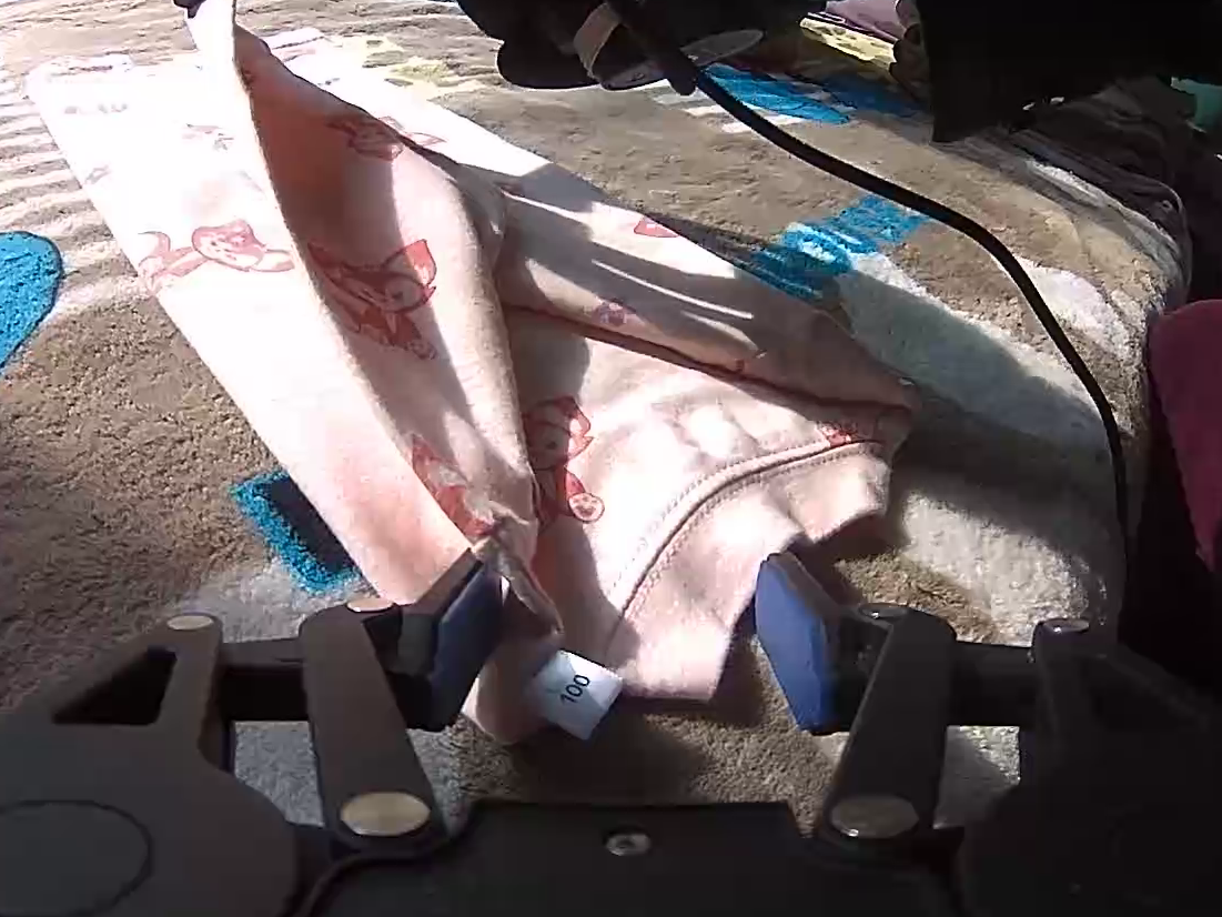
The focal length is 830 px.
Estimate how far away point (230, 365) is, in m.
0.182
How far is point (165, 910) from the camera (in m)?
0.041
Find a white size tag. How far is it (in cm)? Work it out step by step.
Position in the image: (578, 694)
Opposite edges: (535, 675), (609, 712)
Span in the image = sqrt((609 - 535)^2 + (712 - 675)^2) = 83 px
Physical span ≈ 1.4 cm
Distance = focal length * physical span / span in the image = 830 * 1.4 / 83 = 14.0 cm
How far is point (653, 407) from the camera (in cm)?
20.9
